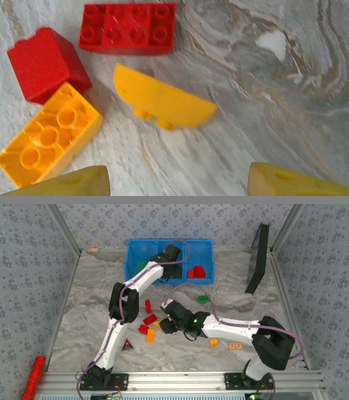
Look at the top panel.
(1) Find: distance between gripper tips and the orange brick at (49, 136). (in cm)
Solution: about 11.3 centimetres
